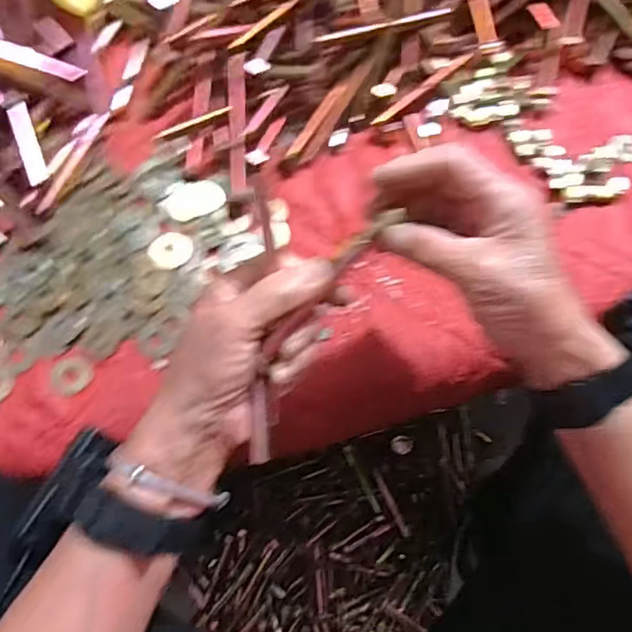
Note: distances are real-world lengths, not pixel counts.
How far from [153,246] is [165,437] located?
0.559ft

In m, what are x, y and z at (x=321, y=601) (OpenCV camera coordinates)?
(0.007, 0.354, 0.659)

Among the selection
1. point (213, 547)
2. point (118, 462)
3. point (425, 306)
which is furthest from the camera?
point (213, 547)

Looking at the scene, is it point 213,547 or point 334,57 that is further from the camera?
point 213,547

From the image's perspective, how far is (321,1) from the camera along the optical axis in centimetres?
43.9

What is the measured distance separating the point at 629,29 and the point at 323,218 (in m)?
0.297

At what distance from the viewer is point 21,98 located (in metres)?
0.412

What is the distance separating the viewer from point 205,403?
295 millimetres

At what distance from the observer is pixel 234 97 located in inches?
16.83

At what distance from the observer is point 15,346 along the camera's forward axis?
0.391 meters

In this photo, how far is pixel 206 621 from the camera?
0.690 meters

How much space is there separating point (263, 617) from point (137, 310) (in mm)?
489

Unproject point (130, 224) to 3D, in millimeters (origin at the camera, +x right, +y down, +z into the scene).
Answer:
(-133, -63, 419)

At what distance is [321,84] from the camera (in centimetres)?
44.0

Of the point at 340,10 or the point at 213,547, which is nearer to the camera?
the point at 340,10

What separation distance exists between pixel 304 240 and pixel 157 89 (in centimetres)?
15.8

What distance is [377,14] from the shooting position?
43.9cm

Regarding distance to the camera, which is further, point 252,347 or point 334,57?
point 334,57

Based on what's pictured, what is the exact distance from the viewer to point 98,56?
444 millimetres

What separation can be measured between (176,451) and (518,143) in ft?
1.193

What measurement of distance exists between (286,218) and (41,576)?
27.9 centimetres

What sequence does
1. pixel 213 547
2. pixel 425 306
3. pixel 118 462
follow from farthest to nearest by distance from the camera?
pixel 213 547
pixel 425 306
pixel 118 462

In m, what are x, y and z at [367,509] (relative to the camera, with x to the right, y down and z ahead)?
(0.067, 0.252, 0.698)
